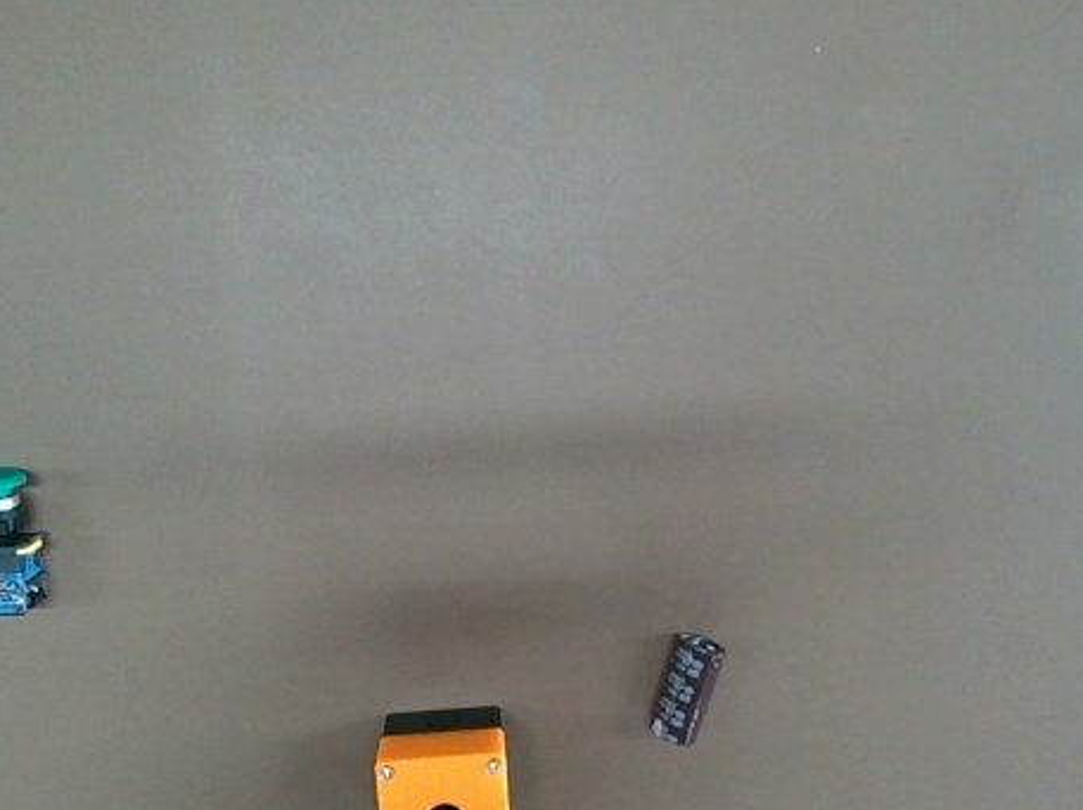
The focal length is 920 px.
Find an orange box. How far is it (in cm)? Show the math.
Pixel: (444, 768)
Opposite edges: (377, 801), (507, 792)
Span in pixels = sqrt((507 - 377)^2 + (801 - 792)^2) = 130 px
Physical span: about 7.2 cm
Distance = focal length * physical span / span in pixels = 920 * 7.2 / 130 = 51.0 cm
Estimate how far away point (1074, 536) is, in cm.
56.8
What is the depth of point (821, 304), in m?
0.523
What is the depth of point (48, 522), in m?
0.520
